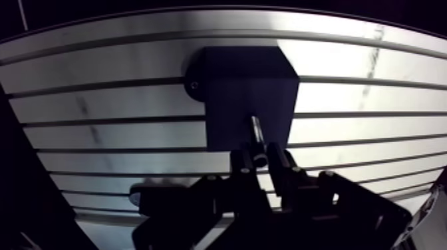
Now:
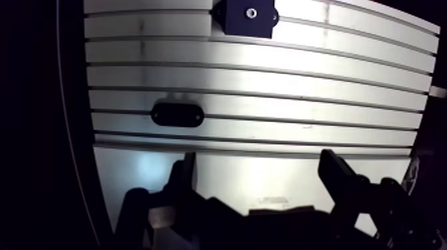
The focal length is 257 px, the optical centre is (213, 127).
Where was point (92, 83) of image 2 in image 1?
[50, 169]
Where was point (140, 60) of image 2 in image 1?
[97, 147]
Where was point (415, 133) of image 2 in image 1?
[441, 170]
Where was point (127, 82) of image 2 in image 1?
[90, 169]
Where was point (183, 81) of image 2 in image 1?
[160, 167]
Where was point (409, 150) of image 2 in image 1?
[430, 185]
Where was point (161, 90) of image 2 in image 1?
[135, 175]
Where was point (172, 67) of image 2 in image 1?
[142, 154]
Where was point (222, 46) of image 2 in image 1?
hidden
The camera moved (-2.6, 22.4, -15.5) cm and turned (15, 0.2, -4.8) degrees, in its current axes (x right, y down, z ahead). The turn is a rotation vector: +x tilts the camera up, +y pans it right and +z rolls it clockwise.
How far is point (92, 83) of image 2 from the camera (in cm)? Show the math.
Same point in image 1: (50, 169)
Lens distortion: too large to triangulate
Depth by eye: about 47.7 cm
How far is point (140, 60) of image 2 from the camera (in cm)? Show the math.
Same point in image 1: (97, 147)
Lens distortion: too large to triangulate
Depth by eye: about 45.9 cm
